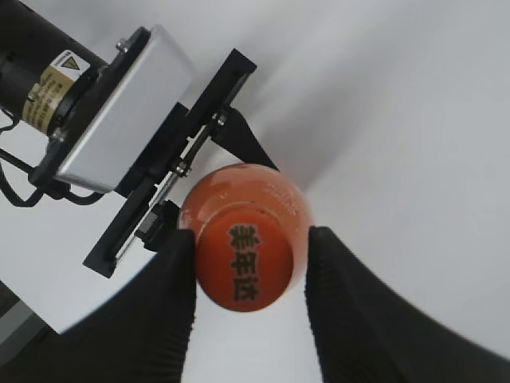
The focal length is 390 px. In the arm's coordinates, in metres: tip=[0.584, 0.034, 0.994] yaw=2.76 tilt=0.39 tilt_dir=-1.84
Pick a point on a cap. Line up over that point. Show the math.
Cap: pixel (248, 263)
Going straight down, the gripper lands at: (253, 259)
Offset right in the picture ≈ -0.001 m
Offset up in the picture ≈ 0.001 m
Picture right, in the arm's axes = (cos(yaw), sin(yaw)) = (cos(2.76), sin(2.76)) = (-0.928, 0.372)
Picture up, in the arm's axes = (-sin(yaw), cos(yaw)) = (-0.372, -0.928)
Move = offset right * picture right + offset up * picture up = -0.001 * (-0.928, 0.372) + 0.001 * (-0.372, -0.928) = (0.001, -0.001) m
New position = tip + move = (0.584, 0.034) + (0.001, -0.001) = (0.585, 0.033) m
Distance to move = sqrt(0.001^2 + (-0.001)^2) = 0.001 m
Lined up already (within 0.02 m)? 0.001 < 0.02, so yes
